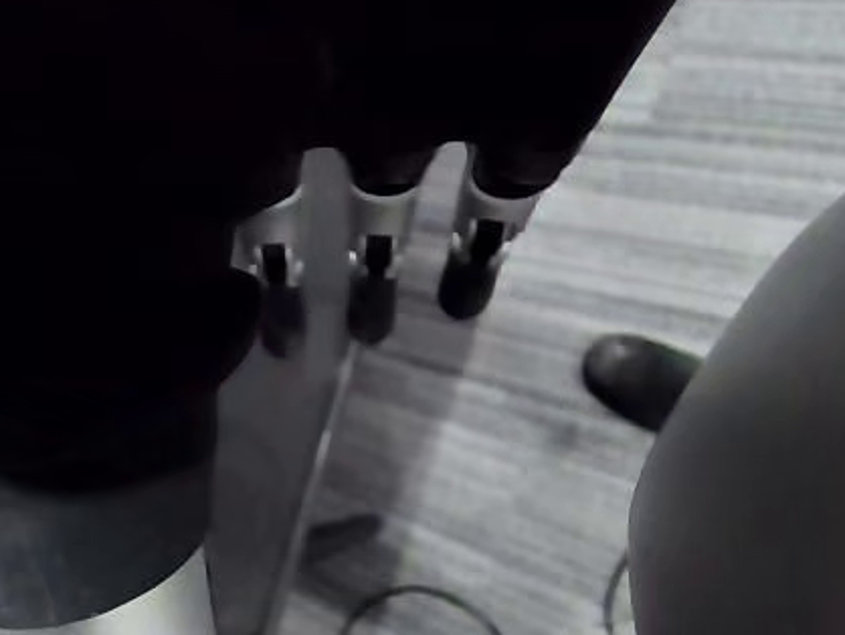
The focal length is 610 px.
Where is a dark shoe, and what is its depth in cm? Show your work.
Location: (633, 375)
Edges: (612, 409), (654, 339)
Apparent size = √((654 - 612)² + (409 - 339)²) = 82 px
Real size ≈ 7.0 cm
Distance from the camera = focal length · real size / apparent size = 610 · 7.0 / 82 = 52.1 cm
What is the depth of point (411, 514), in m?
0.63
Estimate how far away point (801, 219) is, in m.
0.49
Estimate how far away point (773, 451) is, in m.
0.13
